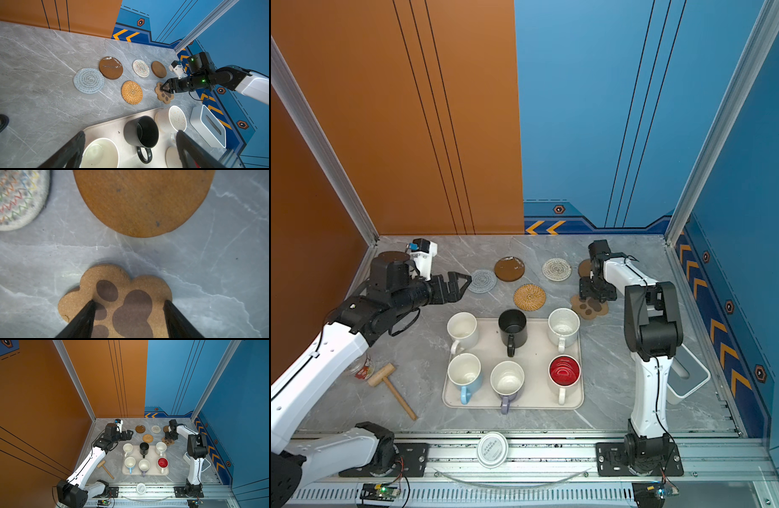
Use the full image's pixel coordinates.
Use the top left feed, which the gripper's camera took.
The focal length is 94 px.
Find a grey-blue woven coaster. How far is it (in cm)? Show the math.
Pixel: (88, 80)
Edges: (88, 67), (88, 94)
Size in the image = 94 - 67 = 27 px
Actual size: about 10.5 cm
Distance from the camera = focal length * actual size / size in the image = 94 * 10.5 / 27 = 36.6 cm
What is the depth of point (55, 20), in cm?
39.1
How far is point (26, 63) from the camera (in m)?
0.303
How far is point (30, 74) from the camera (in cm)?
29.5
